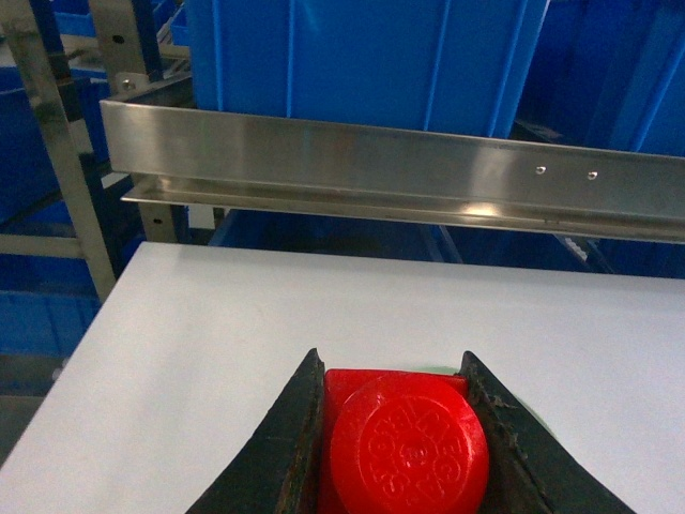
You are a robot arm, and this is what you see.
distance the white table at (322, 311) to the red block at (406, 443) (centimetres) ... 39.2
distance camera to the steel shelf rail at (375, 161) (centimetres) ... 40.7
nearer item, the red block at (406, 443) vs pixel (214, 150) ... red block at (406, 443)
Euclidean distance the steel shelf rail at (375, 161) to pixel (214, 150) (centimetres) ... 15.1
